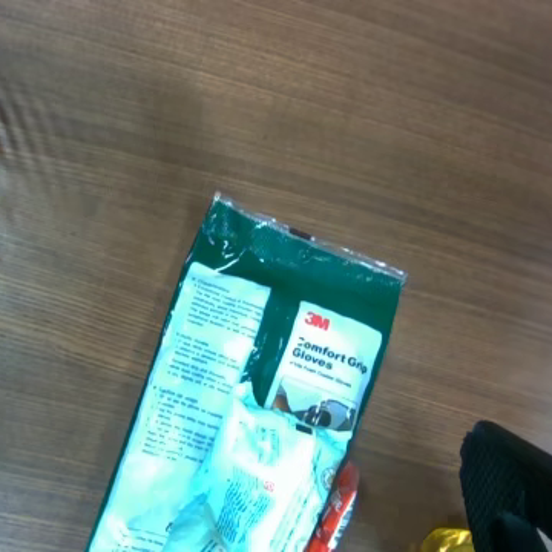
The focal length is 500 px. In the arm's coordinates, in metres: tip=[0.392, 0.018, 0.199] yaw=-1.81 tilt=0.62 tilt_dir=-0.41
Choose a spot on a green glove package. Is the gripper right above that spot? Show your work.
Green glove package: pixel (282, 308)
Spot straight below the gripper: (160, 384)
Offset right in the picture ≈ 0.073 m
Offset up in the picture ≈ 0.046 m
Picture right, in the arm's axes = (cos(yaw), sin(yaw)) = (cos(-1.81), sin(-1.81)) = (-0.237, -0.972)
Picture up, in the arm's axes = (-sin(yaw), cos(yaw)) = (0.972, -0.237)
Move = offset right × picture right + offset up × picture up = 0.073 × (-0.237, -0.972) + 0.046 × (0.972, -0.237) = (0.027, -0.082) m
New position = tip + move = (0.392, 0.018) + (0.027, -0.082) = (0.419, -0.064) m
Distance to move = √(0.027² + (-0.082)²) = 0.086 m
Lined up (within 0.02 m)? 0.086 ≥ 0.02, so no
